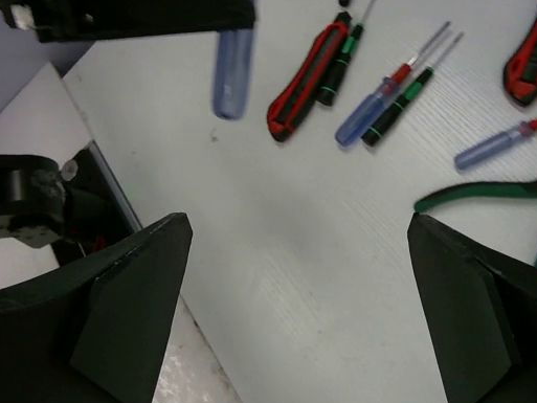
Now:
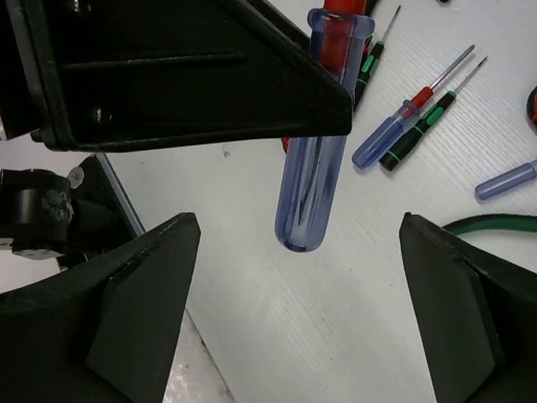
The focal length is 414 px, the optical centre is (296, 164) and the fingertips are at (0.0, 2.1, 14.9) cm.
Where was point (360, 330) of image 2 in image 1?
[348, 302]
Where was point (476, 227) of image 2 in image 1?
[456, 195]
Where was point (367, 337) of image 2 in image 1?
[355, 308]
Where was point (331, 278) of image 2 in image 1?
[317, 254]
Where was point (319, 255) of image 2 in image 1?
[305, 232]
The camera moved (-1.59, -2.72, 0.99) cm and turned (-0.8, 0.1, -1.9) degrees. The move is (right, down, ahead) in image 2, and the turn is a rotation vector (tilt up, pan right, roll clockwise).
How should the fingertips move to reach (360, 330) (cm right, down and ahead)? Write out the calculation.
In image 1: (348, 302)
Lens distortion: small
Without the rotation = (348, 302) rotated by (0.8, -0.1, 1.9) degrees = (343, 297)
Disparity in y = 297 − 330 = -33 px
Pixels from centre = 297 − 164 = 133 px
Depth = (focal length × move down − pixels from centre × move ahead) / disparity = (414 × (-2.72) − 133 × 0.99) / (-33) = (-1126.08 − 131.67) / (-33) = -1257.75 / (-33) = 38.1 cm
Right of the camera = (x − centre x) × depth / focal length = (360 − 296) × 38.1 / 414 = 5.9 cm
Down from the camera = (y − centre y) × depth / focal length = (330 − 164) × 38.1 / 414 = 15.3 cm
From the fingertips = (right, down, depth) − fingertips = (5.9, 15.3, 38.1) − (0.0, 2.1, 14.9) = (5.9, 13.2, 23.2) cm
Between the fingers? no
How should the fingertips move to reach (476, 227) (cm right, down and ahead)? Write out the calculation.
In image 1: (456, 195)
Lens distortion: small
Without the rotation = (456, 195) rotated by (0.8, -0.1, 1.9) degrees = (454, 194)
Disparity in y = 194 − 227 = -33 px
Pixels from centre = 194 − 164 = 30 px
Depth = (focal length × move down − pixels from centre × move ahead) / disparity = (414 × (-2.72) − 30 × 0.99) / (-33) = (-1126.08 − 29.7) / (-33) = -1155.78 / (-33) = 35.0 cm
Right of the camera = (x − centre x) × depth / focal length = (476 − 296) × 35.0 / 414 = 15.2 cm
Down from the camera = (y − centre y) × depth / focal length = (227 − 164) × 35.0 / 414 = 5.3 cm
From the fingertips = (right, down, depth) − fingertips = (15.2, 5.3, 35.0) − (0.0, 2.1, 14.9) = (15.2, 3.2, 20.1) cm
Between the fingers? no
